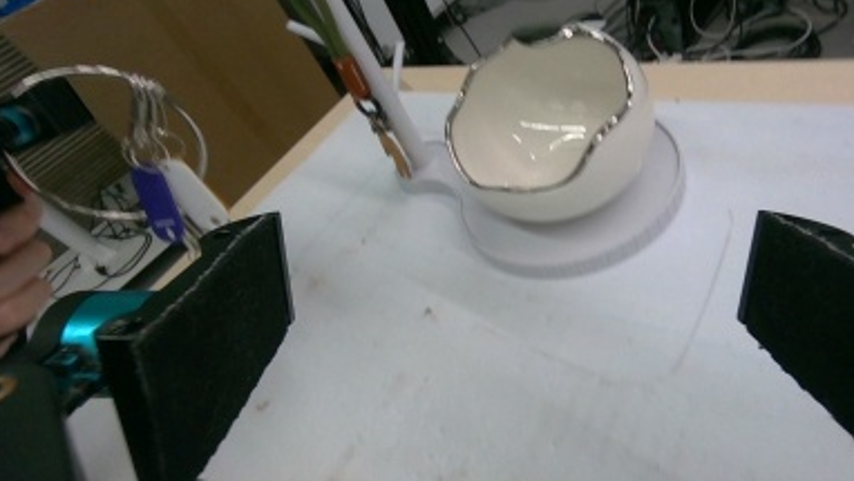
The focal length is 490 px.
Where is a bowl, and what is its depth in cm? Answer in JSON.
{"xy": [551, 119], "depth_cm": 37.0}
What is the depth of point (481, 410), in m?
0.280
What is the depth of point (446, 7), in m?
2.436
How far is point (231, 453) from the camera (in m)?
0.330
